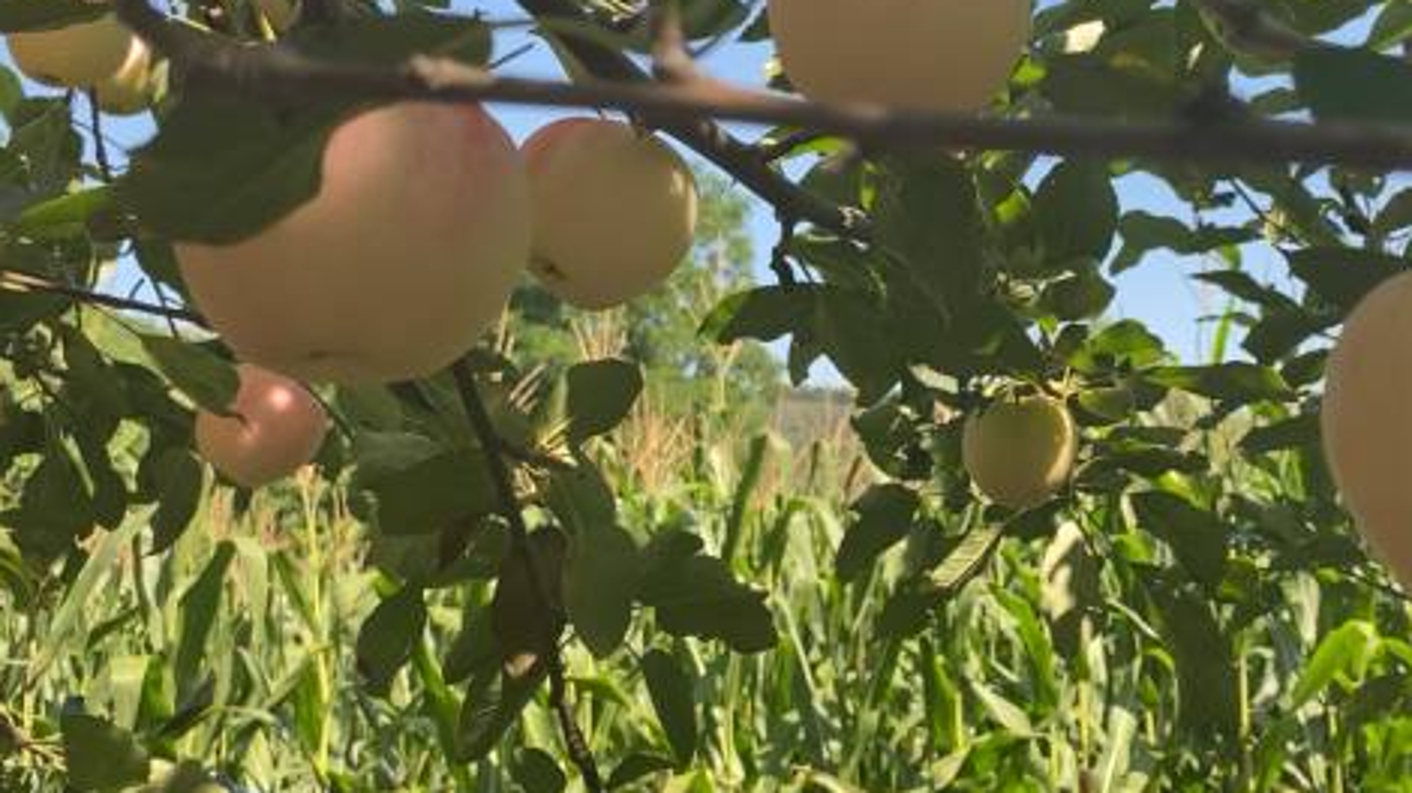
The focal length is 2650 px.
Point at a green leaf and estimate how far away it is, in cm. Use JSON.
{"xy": [229, 163], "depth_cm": 48.3}
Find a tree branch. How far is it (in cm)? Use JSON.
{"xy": [620, 67], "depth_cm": 69.5}
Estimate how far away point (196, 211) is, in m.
0.485
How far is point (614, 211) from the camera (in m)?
0.705
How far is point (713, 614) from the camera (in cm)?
82.0
